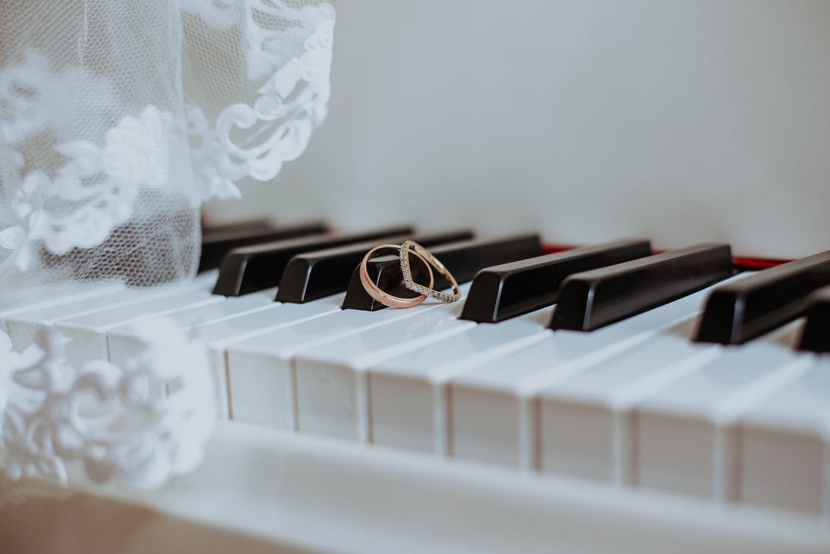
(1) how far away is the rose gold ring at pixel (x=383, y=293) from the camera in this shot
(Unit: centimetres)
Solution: 39.7 centimetres
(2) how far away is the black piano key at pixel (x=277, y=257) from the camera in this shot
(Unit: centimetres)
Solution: 45.3 centimetres
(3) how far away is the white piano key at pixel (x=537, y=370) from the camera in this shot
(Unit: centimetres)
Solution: 32.0 centimetres
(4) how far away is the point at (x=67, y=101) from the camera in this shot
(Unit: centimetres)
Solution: 42.3 centimetres
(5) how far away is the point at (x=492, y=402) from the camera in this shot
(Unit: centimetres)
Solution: 31.5 centimetres
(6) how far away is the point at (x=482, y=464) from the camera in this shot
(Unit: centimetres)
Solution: 32.2 centimetres
